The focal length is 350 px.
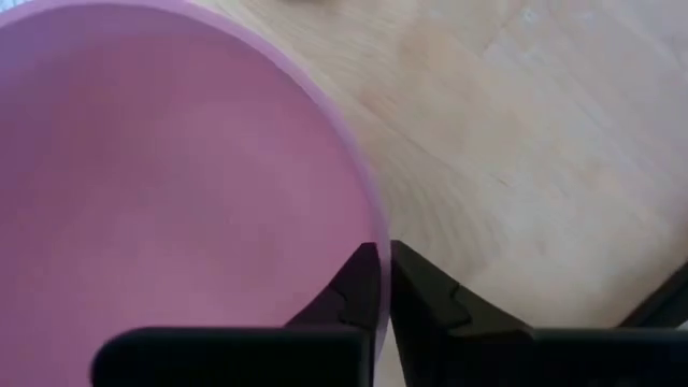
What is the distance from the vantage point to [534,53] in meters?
0.149

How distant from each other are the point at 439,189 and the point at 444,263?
0.036 m

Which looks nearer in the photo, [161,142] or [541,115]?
[161,142]

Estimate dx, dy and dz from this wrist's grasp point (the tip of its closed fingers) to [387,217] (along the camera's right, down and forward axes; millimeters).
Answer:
(10, -8, 55)

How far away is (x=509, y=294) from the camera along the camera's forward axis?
0.543 ft

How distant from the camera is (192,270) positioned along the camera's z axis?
13.8cm

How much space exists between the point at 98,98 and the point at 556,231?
0.195 metres

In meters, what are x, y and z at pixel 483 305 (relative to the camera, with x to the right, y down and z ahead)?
(0.026, 0.021, 0.064)

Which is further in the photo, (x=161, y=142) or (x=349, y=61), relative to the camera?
(x=349, y=61)

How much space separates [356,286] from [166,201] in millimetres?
97

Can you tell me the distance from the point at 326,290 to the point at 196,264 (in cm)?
8.8

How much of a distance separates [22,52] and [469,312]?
146 millimetres

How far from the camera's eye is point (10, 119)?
11.6cm

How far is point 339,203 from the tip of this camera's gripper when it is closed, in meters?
0.023

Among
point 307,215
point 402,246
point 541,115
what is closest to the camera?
point 402,246

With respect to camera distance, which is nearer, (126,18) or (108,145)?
(126,18)

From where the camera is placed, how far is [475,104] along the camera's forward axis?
15.4cm

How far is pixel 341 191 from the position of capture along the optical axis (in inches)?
4.71

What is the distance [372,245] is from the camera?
99mm

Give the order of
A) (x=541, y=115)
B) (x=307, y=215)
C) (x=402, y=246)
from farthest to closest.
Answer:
(x=541, y=115), (x=307, y=215), (x=402, y=246)

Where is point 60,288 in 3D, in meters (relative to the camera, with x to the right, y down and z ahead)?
(-0.108, 0.036, 0.131)

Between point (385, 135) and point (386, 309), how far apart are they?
0.086m

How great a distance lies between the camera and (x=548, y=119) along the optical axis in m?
0.153

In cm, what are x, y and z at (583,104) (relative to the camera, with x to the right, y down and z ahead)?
(10.5, -4.0, 15.1)

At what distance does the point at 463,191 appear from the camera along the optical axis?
0.525ft

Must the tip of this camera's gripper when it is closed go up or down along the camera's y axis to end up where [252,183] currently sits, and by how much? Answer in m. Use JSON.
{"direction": "up", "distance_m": 0.023}

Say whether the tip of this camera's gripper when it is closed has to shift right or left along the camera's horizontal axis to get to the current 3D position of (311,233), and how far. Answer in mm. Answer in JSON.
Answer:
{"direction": "left", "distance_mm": 23}
